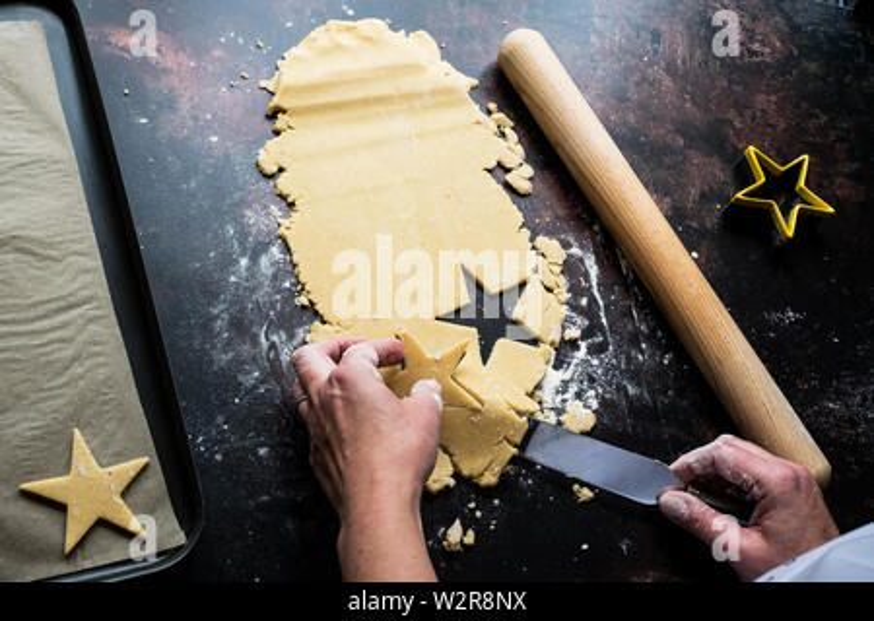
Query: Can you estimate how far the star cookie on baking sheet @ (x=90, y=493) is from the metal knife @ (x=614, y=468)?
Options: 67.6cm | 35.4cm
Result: 35.4cm
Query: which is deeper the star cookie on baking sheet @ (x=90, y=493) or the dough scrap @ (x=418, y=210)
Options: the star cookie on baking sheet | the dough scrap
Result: the dough scrap
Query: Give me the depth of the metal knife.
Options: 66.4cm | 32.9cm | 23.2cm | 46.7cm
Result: 66.4cm
